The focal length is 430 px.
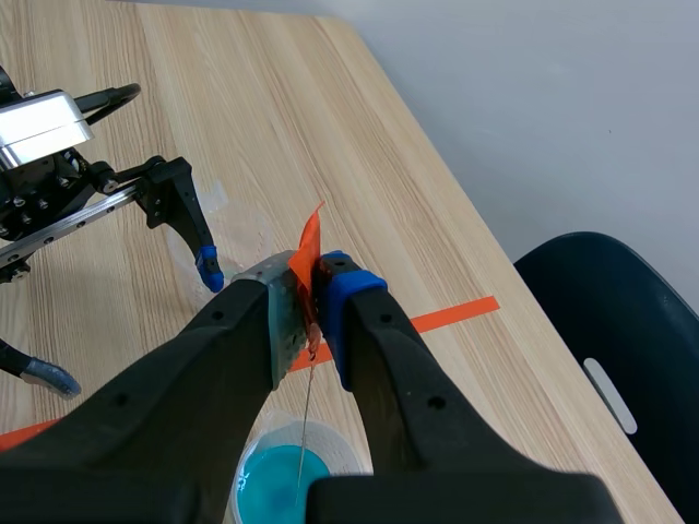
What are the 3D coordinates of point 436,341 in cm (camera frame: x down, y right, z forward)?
(9.6, 9.4, 50.2)

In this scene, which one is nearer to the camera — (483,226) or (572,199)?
(483,226)

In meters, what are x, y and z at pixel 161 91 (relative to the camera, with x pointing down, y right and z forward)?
(-0.239, -0.276, 0.599)

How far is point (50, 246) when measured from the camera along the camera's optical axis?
1.423 ft

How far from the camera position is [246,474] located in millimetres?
360

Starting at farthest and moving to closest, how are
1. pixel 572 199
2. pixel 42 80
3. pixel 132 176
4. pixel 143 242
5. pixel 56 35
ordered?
1. pixel 572 199
2. pixel 56 35
3. pixel 42 80
4. pixel 143 242
5. pixel 132 176

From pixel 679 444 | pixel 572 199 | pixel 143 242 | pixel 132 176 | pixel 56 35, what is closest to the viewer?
pixel 132 176

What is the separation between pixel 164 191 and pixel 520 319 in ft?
1.490

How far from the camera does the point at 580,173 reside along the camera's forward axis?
38.73 inches

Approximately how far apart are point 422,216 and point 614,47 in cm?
53.2

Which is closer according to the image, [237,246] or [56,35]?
[237,246]

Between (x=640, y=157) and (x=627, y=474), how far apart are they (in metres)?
0.697

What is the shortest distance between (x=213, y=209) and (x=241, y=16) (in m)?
0.447

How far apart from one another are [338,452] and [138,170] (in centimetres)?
29.8

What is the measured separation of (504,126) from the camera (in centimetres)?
95.3

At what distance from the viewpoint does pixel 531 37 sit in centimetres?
80.6

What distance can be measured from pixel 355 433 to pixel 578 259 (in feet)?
1.331

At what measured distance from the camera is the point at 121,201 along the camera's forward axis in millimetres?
281

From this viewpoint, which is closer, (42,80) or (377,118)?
(42,80)

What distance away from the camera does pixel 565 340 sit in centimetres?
62.6

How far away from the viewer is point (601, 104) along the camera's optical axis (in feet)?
2.804

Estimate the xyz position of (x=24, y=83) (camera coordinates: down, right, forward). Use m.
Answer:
(-0.225, -0.423, 0.538)

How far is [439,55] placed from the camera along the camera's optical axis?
0.868 metres
